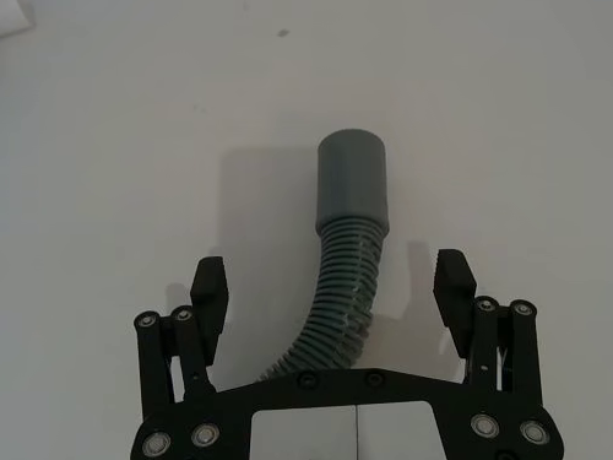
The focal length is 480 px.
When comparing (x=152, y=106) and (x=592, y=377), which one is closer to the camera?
(x=592, y=377)

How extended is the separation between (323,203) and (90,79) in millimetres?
143

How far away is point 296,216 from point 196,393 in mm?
89

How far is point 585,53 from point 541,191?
0.270 ft

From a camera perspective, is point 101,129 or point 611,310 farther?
point 101,129

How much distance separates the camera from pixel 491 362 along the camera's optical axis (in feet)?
0.441

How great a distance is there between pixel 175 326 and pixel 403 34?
0.175m

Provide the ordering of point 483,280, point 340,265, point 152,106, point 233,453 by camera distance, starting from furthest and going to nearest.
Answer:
point 152,106, point 483,280, point 340,265, point 233,453

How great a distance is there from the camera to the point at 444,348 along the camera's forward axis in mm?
176

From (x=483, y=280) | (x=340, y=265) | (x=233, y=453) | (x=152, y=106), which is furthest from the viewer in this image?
(x=152, y=106)

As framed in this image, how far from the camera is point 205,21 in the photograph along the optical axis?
242mm

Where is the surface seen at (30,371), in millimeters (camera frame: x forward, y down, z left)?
(179, 52, 102)

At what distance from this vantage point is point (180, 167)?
0.210 meters

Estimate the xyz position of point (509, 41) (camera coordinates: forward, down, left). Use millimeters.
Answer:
(230, -92, -99)

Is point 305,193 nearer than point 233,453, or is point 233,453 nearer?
point 233,453

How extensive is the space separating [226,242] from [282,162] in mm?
43

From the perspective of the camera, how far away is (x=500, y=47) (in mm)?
228

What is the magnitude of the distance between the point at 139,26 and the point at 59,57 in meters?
0.042

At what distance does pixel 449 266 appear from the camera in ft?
0.538

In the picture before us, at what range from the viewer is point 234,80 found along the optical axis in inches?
8.93

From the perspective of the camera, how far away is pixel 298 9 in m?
0.242

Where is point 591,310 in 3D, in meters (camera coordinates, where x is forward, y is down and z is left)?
(0.179, 0.030, -0.107)

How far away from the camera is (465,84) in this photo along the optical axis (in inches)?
8.69
